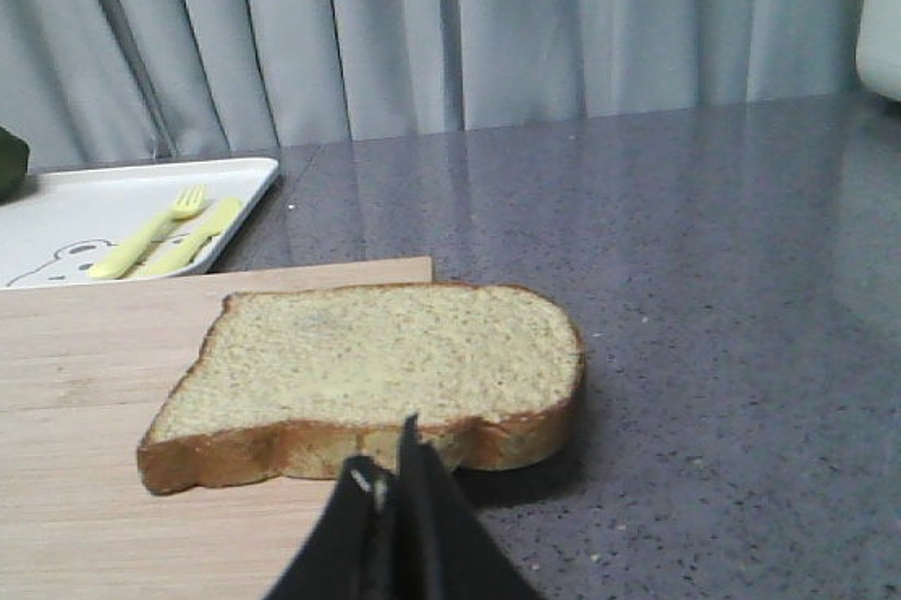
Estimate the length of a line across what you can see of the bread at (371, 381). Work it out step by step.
True size ≈ 13.9 cm
Edges: (170, 396), (583, 366)
Apparent size = √((583 - 170)² + (396 - 366)²) = 414 px
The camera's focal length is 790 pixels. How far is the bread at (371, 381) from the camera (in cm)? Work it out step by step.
Depth = focal length × true size / apparent size = 790 × 13.9 / 414 = 26.5 cm
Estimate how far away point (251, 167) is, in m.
0.662
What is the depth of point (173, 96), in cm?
75.6
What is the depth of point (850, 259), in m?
0.394
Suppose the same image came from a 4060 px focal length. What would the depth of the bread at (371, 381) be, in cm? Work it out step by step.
Depth = focal length × true size / apparent size = 4060 × 13.9 / 414 = 136.3 cm
